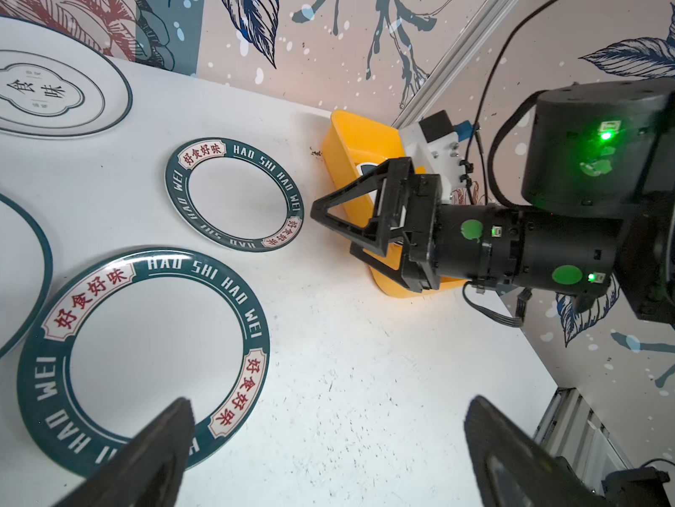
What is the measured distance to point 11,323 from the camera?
0.201 m

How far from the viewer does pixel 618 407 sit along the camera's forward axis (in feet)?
1.919

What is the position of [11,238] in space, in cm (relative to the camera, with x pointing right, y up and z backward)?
(-26.5, 1.1, -22.1)

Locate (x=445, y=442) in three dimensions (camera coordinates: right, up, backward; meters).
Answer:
(0.137, -0.226, -0.373)

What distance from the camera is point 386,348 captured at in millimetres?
394

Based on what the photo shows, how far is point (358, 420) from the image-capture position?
0.321 metres

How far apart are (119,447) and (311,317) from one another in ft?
0.672

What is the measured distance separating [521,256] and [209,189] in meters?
0.341

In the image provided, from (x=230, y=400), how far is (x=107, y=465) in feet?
0.676

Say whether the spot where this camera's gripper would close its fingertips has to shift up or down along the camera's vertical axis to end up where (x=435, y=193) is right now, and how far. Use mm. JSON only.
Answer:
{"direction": "up", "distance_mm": 90}

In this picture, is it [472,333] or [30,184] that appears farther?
[472,333]

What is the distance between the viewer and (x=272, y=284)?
0.347 meters

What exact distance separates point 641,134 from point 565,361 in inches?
25.93

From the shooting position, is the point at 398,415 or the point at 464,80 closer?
the point at 398,415

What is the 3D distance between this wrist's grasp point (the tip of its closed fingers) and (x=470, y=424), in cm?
4.7

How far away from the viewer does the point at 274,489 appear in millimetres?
247

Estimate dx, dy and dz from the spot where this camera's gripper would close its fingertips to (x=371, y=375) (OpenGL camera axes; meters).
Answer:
(0.046, -0.093, -0.265)

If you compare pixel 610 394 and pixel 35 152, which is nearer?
pixel 35 152

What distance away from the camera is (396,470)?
1.039 feet

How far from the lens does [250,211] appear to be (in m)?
0.377

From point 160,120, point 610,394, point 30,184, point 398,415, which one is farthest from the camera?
point 610,394

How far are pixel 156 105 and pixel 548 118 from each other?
45.4 cm

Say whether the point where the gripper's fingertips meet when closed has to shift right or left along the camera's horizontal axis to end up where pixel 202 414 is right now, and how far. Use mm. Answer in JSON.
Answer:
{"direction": "left", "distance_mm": 110}

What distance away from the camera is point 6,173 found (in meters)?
0.251

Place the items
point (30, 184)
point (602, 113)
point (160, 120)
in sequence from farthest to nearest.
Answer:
point (160, 120) → point (30, 184) → point (602, 113)

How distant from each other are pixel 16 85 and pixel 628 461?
110.4 cm

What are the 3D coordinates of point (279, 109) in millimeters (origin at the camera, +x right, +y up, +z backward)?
(-117, 266, -553)
